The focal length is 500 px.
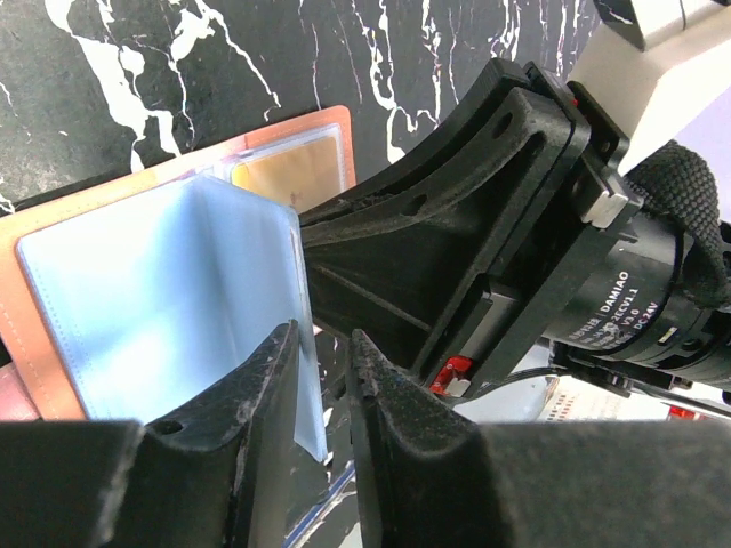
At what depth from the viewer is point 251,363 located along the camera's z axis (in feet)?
0.361

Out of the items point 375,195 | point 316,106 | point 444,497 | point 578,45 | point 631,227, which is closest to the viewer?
point 444,497

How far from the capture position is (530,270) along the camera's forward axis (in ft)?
0.501

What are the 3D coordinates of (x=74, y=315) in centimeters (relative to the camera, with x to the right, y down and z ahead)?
(-8.9, 1.3, 14.4)

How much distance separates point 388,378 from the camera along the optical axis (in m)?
0.103

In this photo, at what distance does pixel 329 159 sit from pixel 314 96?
28mm

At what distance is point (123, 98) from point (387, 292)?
0.105m

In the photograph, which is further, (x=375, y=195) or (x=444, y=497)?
(x=375, y=195)

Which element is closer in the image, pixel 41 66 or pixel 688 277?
pixel 41 66

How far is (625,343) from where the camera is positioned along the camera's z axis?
0.167 m

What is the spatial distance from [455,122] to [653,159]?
5.8 centimetres

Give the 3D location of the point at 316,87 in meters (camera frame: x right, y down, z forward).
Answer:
(-0.021, -0.081, 0.213)

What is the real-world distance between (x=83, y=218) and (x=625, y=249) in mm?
161

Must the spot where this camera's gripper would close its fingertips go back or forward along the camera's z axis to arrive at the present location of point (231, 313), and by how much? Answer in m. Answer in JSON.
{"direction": "forward", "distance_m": 0.040}

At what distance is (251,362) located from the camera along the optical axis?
0.111 metres

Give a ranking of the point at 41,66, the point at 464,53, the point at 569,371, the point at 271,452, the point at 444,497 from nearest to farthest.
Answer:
1. the point at 444,497
2. the point at 271,452
3. the point at 41,66
4. the point at 464,53
5. the point at 569,371

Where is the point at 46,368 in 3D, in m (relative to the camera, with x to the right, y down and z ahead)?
(-0.097, 0.029, 0.142)

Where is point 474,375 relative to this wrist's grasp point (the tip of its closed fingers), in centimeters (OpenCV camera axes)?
(5.0, 1.5, 2.0)

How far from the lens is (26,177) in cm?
12.9

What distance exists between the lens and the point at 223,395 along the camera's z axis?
9.0 cm

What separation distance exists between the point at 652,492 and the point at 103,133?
0.158 meters

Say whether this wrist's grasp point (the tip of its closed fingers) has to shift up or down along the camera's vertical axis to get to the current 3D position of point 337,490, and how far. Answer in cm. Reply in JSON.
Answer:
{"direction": "down", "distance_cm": 12.1}

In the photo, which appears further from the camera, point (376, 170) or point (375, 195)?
point (376, 170)

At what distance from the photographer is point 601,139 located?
13.7 centimetres

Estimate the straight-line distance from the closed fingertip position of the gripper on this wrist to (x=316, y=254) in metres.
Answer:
0.034

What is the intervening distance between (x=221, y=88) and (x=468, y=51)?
19.8 centimetres

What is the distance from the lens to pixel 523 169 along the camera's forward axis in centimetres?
13.3
